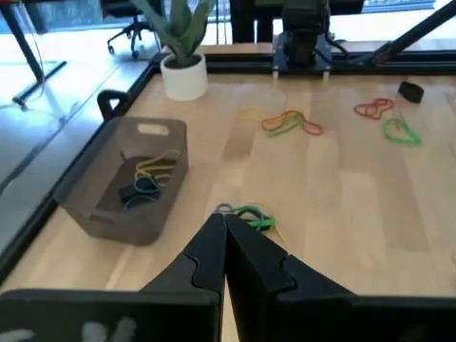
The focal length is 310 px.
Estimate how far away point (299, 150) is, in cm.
52.3
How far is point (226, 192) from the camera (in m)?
0.478
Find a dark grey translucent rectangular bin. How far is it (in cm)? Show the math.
Location: (133, 138)
Edges: (97, 237), (147, 118)
Apparent span = √((147 - 97)² + (237 - 118)²) = 129 px
True span ≈ 20.9 cm
Distance = focal length × true span / apparent span = 310 × 20.9 / 129 = 50.2 cm
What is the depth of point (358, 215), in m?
0.415
